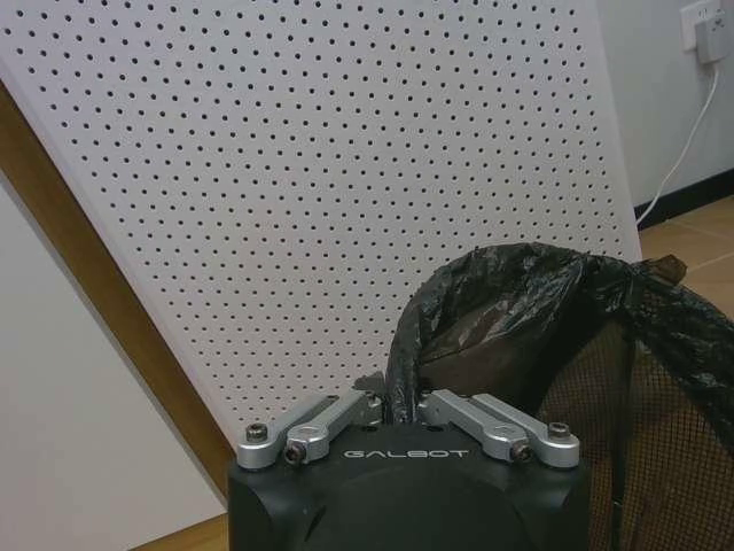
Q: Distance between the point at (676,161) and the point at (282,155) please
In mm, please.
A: Somewhere around 1010 millimeters.
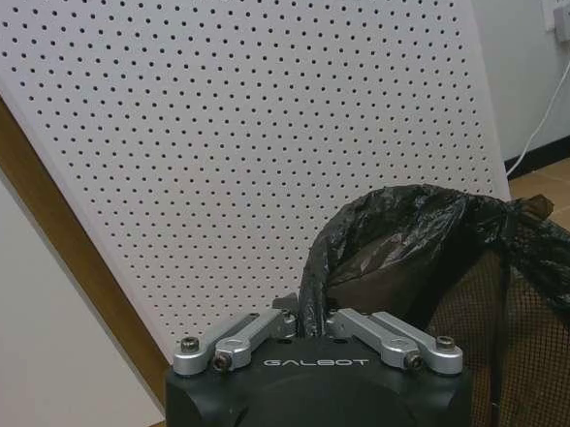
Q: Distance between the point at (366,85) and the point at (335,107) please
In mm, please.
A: Somewhere around 45 millimeters.
